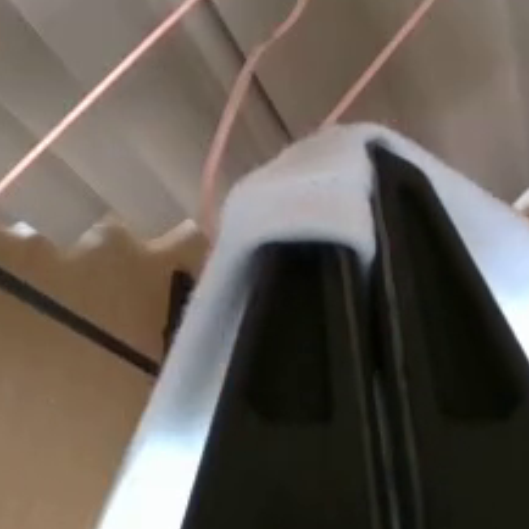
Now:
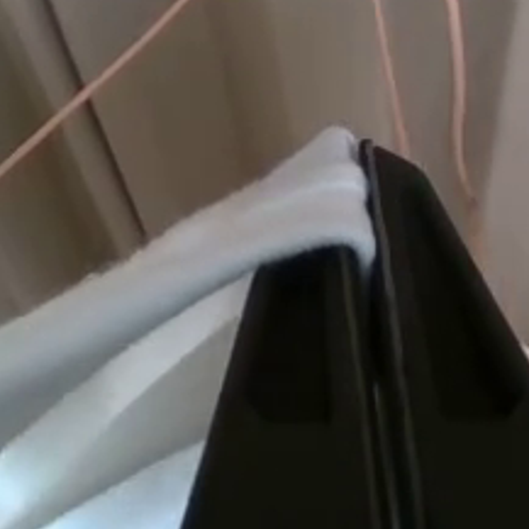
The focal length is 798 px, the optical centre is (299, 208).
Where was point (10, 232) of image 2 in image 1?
[154, 127]
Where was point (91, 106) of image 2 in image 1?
[208, 0]
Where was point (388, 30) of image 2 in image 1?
out of view
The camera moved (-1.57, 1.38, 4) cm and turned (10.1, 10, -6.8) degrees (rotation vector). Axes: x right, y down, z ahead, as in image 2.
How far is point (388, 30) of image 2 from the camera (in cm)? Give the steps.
Same point in image 1: out of view, so can't triangulate
Estimated depth ≈ 73.7 cm
